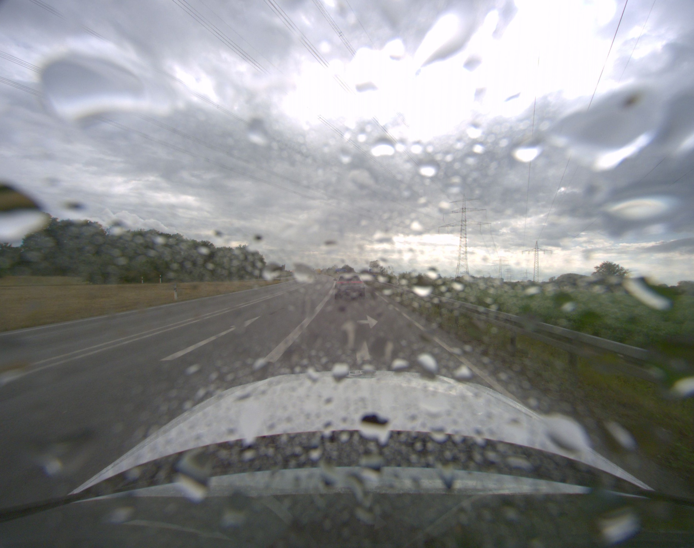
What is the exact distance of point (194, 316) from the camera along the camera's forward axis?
9.52 m

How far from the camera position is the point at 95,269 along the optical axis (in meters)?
44.8

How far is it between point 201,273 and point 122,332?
6793cm

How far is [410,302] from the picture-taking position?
523 inches

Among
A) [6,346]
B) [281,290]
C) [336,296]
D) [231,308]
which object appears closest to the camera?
[6,346]

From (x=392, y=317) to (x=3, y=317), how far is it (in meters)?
14.6

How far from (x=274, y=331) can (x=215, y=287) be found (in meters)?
24.2

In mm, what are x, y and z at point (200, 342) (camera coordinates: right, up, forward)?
(-3443, -1564, 5917)

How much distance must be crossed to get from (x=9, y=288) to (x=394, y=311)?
34.9 metres

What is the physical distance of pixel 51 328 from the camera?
7692 millimetres

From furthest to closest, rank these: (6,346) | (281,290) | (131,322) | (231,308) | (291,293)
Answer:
(281,290) > (291,293) > (231,308) > (131,322) > (6,346)

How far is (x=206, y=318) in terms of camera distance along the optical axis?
351 inches

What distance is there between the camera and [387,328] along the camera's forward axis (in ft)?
23.1

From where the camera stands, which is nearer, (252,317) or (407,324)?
(407,324)

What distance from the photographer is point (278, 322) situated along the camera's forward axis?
26.9ft

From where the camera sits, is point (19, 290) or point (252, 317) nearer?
point (252, 317)

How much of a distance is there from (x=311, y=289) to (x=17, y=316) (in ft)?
52.9

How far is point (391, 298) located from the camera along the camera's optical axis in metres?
15.2

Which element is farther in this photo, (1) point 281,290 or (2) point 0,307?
(1) point 281,290

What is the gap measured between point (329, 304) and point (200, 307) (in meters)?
6.22

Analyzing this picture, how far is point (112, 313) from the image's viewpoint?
10750 millimetres

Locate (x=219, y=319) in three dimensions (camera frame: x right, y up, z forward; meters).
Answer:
(-4.55, -1.59, 8.96)

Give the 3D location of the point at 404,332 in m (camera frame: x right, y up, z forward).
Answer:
(1.31, -1.48, 6.51)
